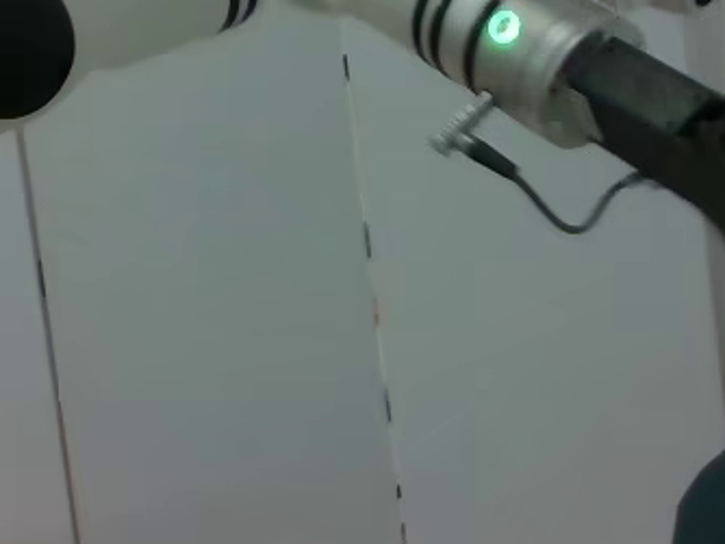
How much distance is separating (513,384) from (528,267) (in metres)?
0.15

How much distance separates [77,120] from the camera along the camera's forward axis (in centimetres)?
158.5

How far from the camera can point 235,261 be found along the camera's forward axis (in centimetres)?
160.8

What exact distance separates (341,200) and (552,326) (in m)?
0.30

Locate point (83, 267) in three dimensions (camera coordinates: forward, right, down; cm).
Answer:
(160.1, -34.0, -0.5)

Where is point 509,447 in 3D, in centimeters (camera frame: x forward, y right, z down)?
(162.1, 18.0, 21.5)

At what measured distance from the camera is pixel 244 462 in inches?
64.10

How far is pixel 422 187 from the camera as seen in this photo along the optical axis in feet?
5.20

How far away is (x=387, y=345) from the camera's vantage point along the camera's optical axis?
161.2cm

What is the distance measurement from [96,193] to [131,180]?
0.147 feet

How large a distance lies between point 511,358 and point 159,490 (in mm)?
462

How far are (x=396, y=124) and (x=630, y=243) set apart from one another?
1.035 feet

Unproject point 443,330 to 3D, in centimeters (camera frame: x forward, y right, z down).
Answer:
(160.6, 9.9, 7.2)

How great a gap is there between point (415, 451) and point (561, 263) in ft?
0.96

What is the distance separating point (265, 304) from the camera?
161.2 cm

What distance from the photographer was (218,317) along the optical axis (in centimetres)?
161.2

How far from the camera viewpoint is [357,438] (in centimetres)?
162.6

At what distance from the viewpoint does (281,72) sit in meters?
1.58
